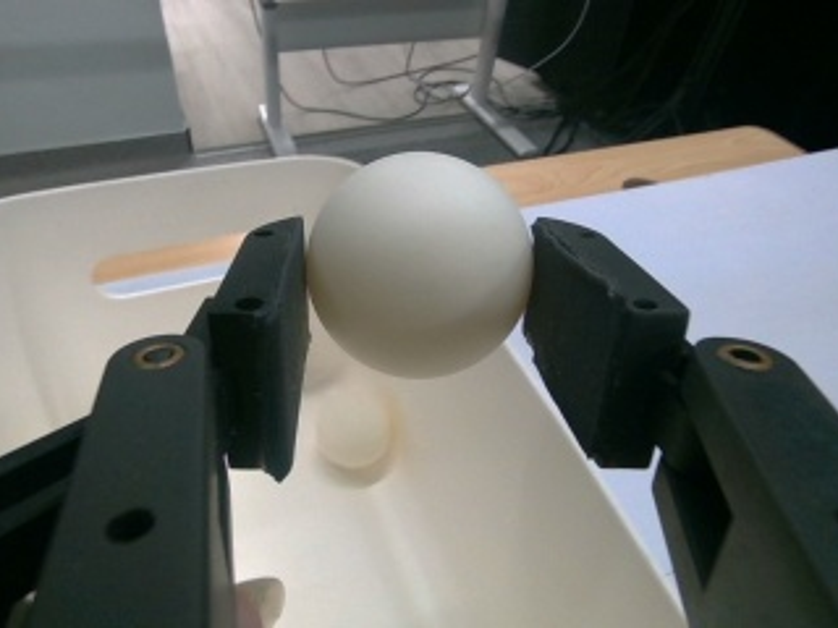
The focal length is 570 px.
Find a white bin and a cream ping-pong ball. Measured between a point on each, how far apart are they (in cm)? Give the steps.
White bin: pixel (472, 535), depth ≈ 23.6 cm
Cream ping-pong ball: pixel (417, 257), depth ≈ 9.8 cm
Offset across the image ≈ 10.7 cm
Depth offset = 23.6 - 9.8 = 13.8 cm
Distance = √(offset across the image² + depth offset²) = √(10.7² + 13.8²) = 17.5 cm
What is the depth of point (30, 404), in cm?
26.8
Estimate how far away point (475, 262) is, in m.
0.099
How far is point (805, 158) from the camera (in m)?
0.622
